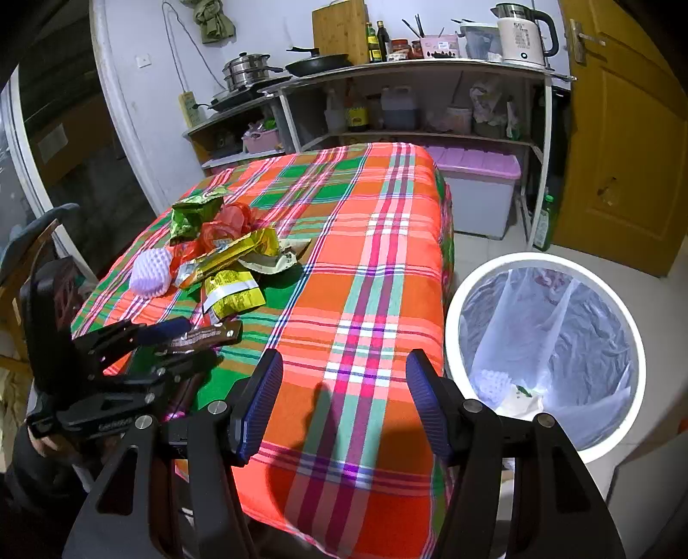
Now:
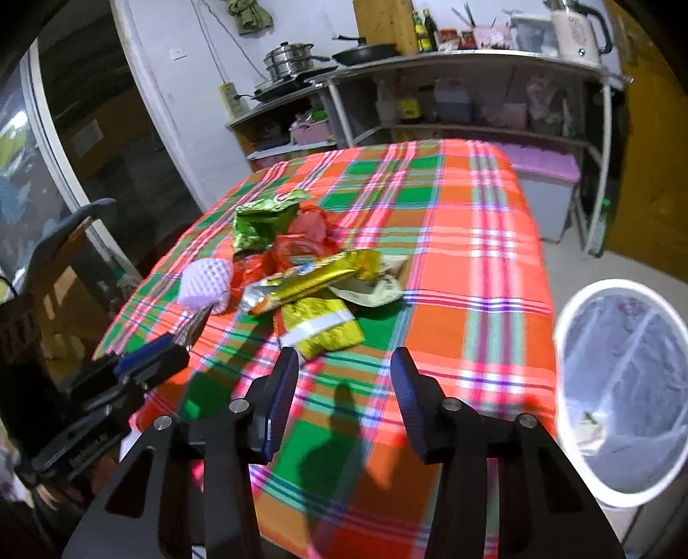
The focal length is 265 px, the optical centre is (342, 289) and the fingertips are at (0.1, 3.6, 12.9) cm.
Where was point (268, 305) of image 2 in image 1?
[194, 279]
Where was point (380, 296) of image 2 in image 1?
[280, 267]
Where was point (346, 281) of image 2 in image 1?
[253, 256]
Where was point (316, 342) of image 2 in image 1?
[226, 303]
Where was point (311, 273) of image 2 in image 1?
[226, 251]
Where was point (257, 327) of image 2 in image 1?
[190, 302]
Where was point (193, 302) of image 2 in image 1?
[142, 286]
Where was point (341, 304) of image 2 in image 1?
[250, 275]
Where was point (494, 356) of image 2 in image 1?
[371, 309]
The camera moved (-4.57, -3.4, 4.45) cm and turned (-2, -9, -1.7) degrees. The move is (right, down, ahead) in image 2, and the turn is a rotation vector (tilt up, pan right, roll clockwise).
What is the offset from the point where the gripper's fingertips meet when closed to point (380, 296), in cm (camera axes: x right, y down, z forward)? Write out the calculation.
Match in image 1: (280, 267)
Lens distortion: small
Corrected for the turn = (280, 267) rotated by (2, 9, 1.7) degrees = (323, 257)
Shift in x = 323 - 380 = -57 px
Pixels from centre = 323 - 342 = -19 px
Depth = (focal length × move right - pixels from centre × move ahead) / shift = (265 × (-4.57) - (-19) × 4.45) / (-57) = (-1211.05 - (-84.55)) / (-57) = -1126.5 / (-57) = 19.8 cm
Right of the camera = (x - centre x) × depth / focal length = (380 - 342) × 19.8 / 265 = 2.8 cm
Down from the camera = (y - centre y) × depth / focal length = (296 - 289) × 19.8 / 265 = 0.5 cm
Offset = (right, down, depth) - fingertips = (2.8, 0.5, 19.8) - (0.1, 3.6, 12.9) = (2.7, -3.1, 6.9) cm
If I closed now, would that point be between the fingertips? no
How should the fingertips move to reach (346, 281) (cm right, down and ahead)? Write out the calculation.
Match in image 1: (253, 256)
Lens distortion: too large to triangulate
Depth by eye ≈ 19.0 cm
Right of the camera = (x - centre x) × depth / focal length = (346 - 342) × 19.0 / 265 = 0.3 cm
Down from the camera = (y - centre y) × depth / focal length = (281 - 289) × 19.0 / 265 = -0.6 cm
Offset = (right, down, depth) - fingertips = (0.3, -0.6, 19.0) - (0.1, 3.6, 12.9) = (0.2, -4.2, 6.1) cm
If I closed now, would that point be between the fingertips? no
